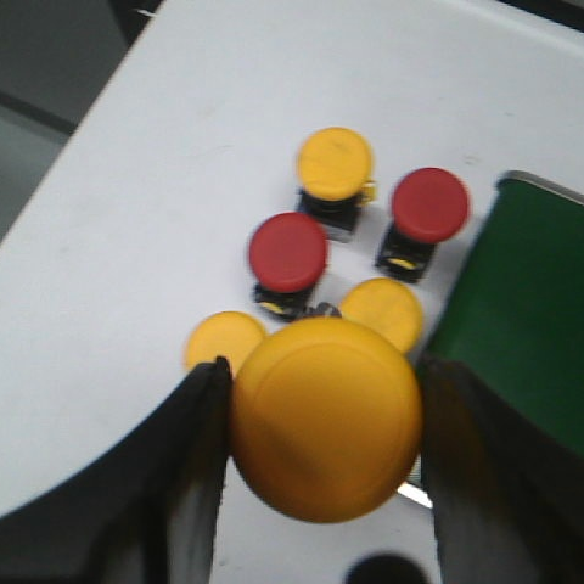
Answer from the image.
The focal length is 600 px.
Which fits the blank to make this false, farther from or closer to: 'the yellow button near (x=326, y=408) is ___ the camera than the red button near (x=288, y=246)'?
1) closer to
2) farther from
2) farther from

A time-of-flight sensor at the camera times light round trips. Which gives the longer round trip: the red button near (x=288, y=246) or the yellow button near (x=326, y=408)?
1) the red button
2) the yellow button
1) the red button

